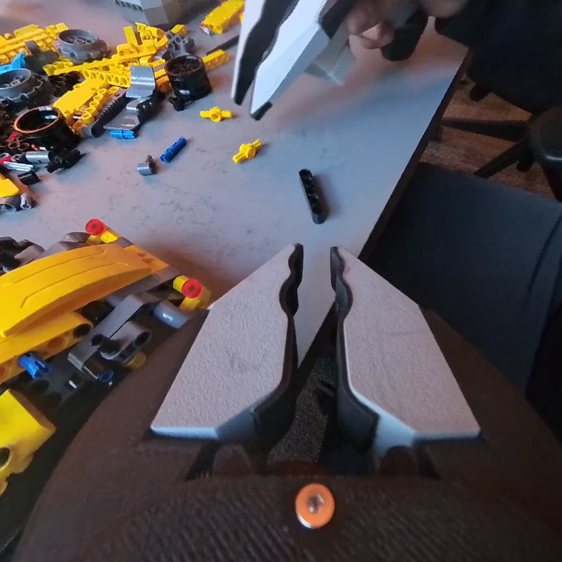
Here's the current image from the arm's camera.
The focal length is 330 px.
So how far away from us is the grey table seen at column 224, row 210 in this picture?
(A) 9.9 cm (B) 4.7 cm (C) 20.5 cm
C
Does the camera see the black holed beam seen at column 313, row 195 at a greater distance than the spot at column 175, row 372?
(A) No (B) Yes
B
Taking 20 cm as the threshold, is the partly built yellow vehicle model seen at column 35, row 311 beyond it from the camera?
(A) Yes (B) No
B
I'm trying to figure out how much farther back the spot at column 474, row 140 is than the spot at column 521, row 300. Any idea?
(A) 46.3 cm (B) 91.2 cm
B
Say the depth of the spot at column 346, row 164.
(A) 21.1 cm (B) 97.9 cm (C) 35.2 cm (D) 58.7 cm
A
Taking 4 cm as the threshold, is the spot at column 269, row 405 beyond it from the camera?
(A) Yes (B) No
A
